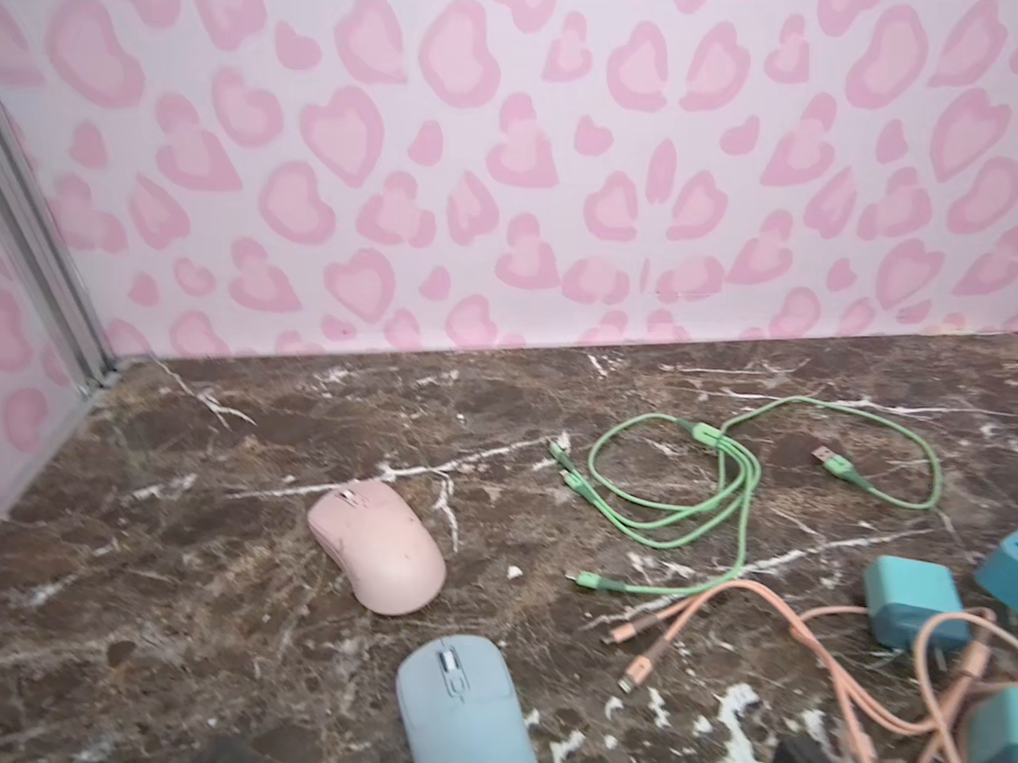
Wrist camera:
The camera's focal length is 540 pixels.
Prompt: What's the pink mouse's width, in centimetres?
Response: 5.5 centimetres

